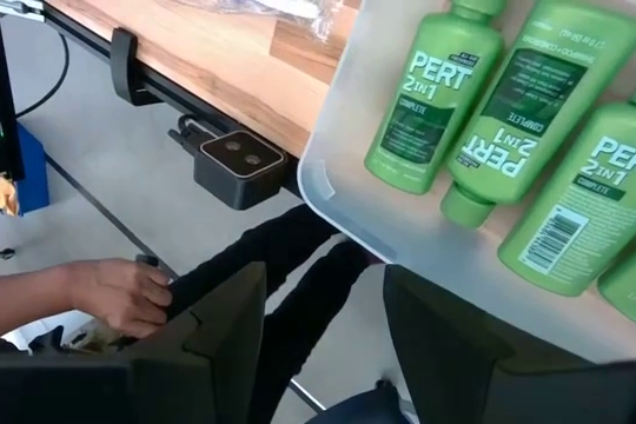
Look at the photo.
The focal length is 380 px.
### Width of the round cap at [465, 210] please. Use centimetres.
1.5cm

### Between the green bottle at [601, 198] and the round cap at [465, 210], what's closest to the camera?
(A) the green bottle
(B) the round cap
(A) the green bottle

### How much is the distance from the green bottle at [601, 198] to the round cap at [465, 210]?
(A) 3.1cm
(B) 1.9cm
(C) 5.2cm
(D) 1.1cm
(C) 5.2cm

